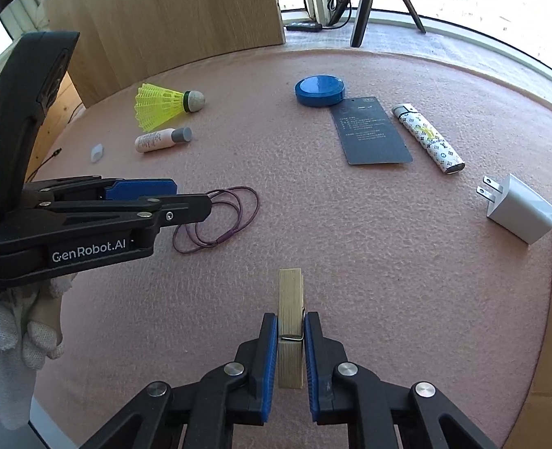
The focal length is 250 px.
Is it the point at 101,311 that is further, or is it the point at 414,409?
the point at 101,311

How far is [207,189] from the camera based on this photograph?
20.3cm

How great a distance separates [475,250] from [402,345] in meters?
0.083

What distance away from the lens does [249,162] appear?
206 millimetres

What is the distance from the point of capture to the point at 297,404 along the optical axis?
11.4 cm

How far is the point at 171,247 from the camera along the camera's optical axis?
0.184 meters

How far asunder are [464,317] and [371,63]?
295 mm

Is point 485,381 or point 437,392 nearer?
point 437,392

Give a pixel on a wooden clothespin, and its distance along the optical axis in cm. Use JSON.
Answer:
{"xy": [290, 298], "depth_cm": 11.8}

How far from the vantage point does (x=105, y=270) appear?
0.193 m

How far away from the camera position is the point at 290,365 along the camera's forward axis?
106 millimetres

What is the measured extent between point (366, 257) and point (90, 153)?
428 millimetres

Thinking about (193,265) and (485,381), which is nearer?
(485,381)

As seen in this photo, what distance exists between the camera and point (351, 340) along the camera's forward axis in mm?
125

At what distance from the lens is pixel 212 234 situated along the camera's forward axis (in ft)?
0.592

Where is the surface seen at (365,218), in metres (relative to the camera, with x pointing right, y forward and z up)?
(0.059, 0.159, 0.004)

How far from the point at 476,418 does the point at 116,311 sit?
10.73 inches

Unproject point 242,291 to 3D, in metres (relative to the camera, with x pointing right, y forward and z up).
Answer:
(-0.021, 0.154, -0.042)
